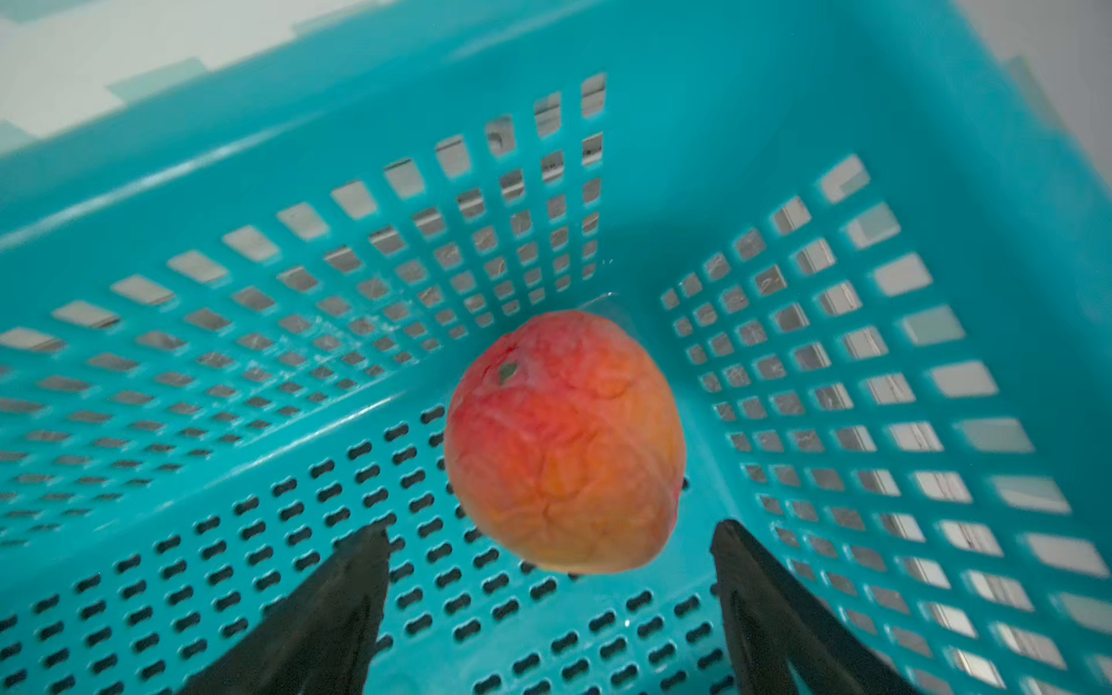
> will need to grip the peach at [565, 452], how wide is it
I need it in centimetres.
I'd say 6.7 cm.
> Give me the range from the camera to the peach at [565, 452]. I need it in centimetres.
It's roughly 9.0 cm from the lens.
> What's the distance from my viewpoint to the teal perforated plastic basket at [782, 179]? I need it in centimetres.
9.4 cm from the camera.
